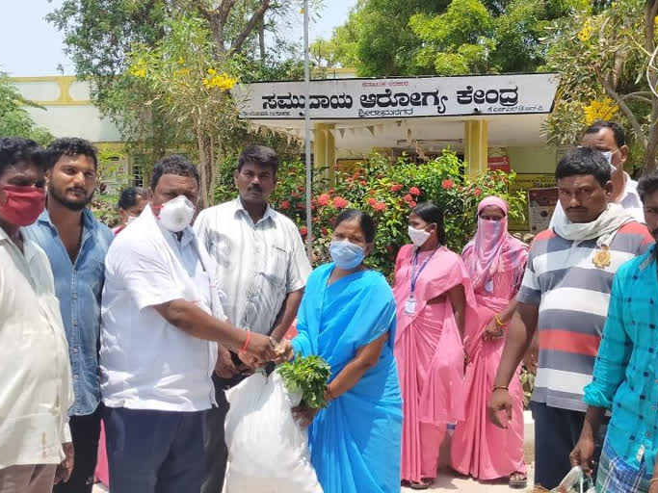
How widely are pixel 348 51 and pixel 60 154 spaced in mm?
22269

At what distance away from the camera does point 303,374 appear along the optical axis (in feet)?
10.9

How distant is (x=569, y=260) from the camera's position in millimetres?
3099

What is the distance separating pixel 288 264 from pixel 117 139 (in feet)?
61.9

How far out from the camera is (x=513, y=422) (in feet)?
17.4

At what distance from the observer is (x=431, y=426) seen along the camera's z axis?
5271 millimetres

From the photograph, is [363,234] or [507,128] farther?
[507,128]

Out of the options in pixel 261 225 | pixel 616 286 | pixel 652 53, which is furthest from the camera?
pixel 652 53

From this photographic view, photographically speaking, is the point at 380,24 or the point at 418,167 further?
the point at 380,24

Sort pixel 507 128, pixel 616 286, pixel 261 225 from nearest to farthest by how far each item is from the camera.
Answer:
pixel 616 286 → pixel 261 225 → pixel 507 128

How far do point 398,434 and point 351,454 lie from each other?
0.88 ft

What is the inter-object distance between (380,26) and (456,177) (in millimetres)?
11773

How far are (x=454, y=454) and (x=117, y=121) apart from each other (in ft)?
48.8

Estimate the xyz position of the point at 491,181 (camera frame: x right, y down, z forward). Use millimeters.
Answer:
(1739, -694, 7942)

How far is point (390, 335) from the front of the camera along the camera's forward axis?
3.69 metres

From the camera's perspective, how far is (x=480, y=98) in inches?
477

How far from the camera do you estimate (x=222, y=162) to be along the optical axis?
40.9ft

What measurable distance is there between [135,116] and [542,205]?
992 cm

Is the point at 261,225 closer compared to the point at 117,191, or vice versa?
the point at 261,225

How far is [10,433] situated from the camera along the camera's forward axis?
7.69 feet

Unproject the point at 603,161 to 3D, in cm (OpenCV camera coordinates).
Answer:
(113, -35, 307)

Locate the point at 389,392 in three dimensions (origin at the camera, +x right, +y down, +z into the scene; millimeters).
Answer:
(302, 726, 3694)

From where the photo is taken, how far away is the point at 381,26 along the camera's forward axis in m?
18.8
